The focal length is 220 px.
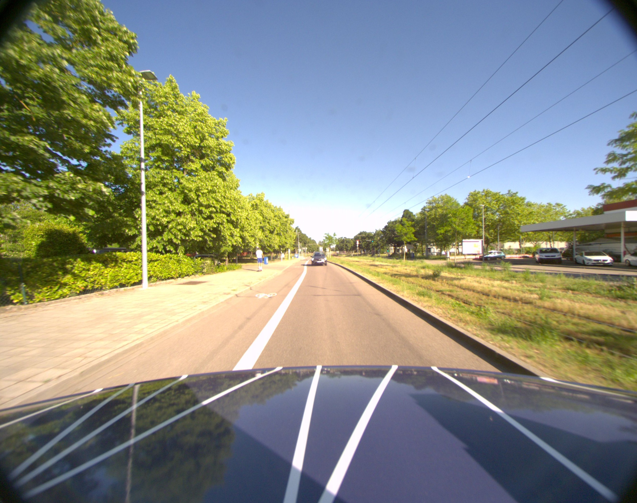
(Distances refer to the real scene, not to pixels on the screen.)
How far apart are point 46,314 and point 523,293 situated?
1422 cm

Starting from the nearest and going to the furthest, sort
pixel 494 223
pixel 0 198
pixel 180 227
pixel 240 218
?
pixel 0 198 → pixel 180 227 → pixel 240 218 → pixel 494 223

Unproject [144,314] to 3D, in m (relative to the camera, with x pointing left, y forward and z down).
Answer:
(4.57, 5.82, 1.59)

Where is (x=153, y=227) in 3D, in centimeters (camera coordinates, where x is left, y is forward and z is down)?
(737, 995, -117)

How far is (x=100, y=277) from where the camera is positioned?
300 inches

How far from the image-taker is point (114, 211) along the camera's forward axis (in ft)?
31.7

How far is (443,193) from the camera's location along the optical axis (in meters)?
52.7

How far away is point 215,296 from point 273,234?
2288cm

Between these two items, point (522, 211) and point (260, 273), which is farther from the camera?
point (522, 211)

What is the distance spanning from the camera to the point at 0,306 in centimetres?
647

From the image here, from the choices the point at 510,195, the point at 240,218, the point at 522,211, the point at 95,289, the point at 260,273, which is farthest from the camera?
the point at 510,195

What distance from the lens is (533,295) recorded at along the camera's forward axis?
26.2 ft

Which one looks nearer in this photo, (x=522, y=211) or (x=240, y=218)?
(x=240, y=218)

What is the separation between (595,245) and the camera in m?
25.8

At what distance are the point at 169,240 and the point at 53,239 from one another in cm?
1174

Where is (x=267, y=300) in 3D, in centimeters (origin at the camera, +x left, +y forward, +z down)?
(191, 808, 167)

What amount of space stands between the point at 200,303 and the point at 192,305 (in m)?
0.32

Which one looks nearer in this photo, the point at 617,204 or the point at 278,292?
the point at 278,292

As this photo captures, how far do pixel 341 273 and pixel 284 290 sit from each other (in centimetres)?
619

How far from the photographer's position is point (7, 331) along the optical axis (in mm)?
4522

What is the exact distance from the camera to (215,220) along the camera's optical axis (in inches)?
476

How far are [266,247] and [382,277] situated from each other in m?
20.7

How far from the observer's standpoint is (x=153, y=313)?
19.5ft
